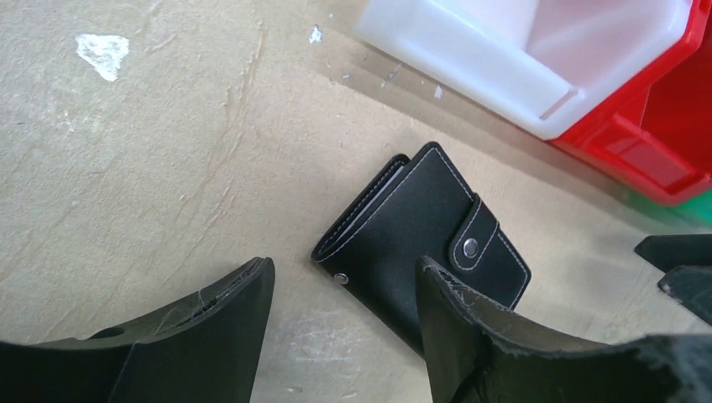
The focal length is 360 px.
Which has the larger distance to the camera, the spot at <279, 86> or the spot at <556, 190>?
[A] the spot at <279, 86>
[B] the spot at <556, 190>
B
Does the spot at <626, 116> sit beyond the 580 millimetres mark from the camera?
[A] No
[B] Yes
A
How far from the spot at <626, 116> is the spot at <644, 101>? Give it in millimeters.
24 millimetres
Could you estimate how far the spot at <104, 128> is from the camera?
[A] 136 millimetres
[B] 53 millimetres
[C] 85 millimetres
A
